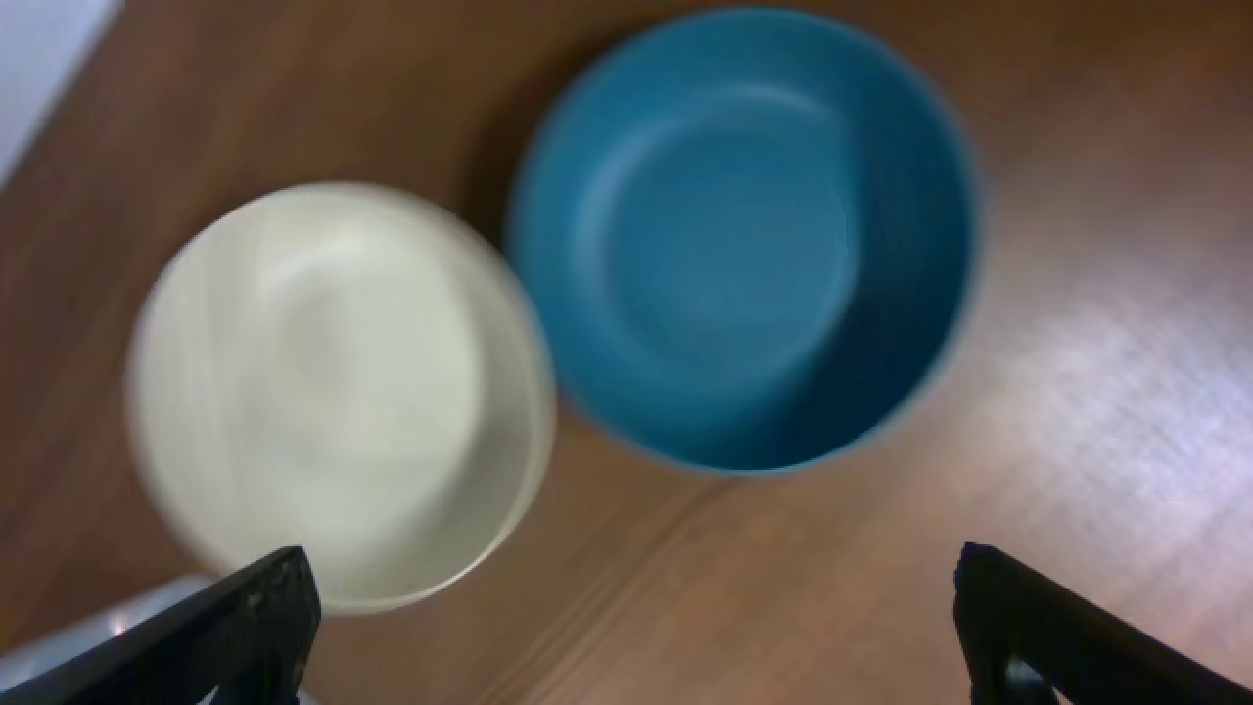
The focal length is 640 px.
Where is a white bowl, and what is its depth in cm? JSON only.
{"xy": [341, 408], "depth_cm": 34.8}
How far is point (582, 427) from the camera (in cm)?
34.0
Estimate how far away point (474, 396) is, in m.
0.341
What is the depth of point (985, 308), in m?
0.317
